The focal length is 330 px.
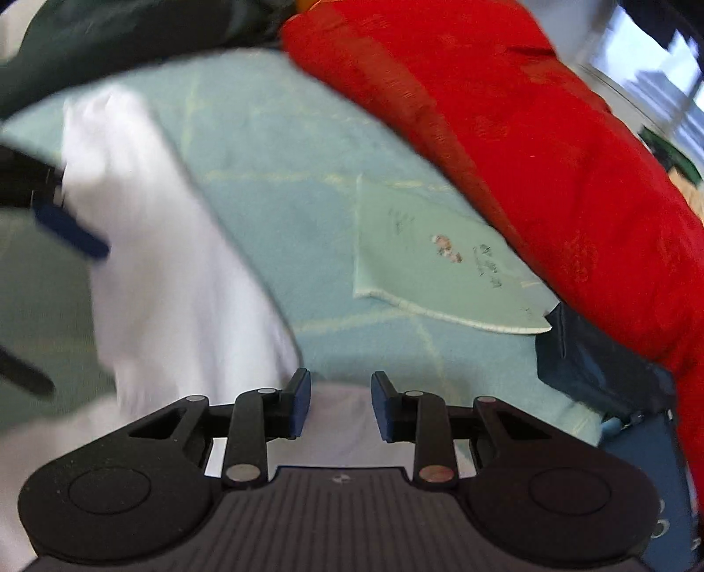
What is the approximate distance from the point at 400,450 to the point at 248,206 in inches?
8.28

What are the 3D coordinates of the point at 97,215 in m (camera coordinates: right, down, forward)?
(-0.187, -0.067, 0.193)

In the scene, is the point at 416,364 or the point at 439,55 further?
the point at 439,55

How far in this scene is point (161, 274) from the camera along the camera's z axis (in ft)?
0.61

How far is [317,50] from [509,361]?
0.59 meters

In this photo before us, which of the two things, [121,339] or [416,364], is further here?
[416,364]

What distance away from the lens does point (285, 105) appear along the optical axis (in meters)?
0.39

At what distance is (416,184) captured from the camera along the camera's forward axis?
0.36m

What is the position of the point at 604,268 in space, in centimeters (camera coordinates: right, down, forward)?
(29.4, -3.9, 27.8)

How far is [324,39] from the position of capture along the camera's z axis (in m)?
0.47

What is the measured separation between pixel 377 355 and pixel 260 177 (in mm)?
190

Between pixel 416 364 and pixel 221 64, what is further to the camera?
pixel 221 64

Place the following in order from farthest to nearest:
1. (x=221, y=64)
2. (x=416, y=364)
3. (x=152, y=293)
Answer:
1. (x=221, y=64)
2. (x=416, y=364)
3. (x=152, y=293)

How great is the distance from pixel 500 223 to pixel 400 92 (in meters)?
0.23

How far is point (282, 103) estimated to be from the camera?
0.39 meters

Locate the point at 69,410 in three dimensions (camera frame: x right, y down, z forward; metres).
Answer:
(-0.144, 0.057, 0.121)

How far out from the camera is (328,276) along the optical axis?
0.768ft

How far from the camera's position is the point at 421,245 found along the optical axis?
11.46 inches

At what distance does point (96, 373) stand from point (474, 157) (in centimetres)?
41.3

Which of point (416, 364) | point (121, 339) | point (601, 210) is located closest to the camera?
point (121, 339)

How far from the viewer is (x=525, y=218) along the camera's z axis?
322mm

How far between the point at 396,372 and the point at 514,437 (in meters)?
0.13

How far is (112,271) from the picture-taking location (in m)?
0.18
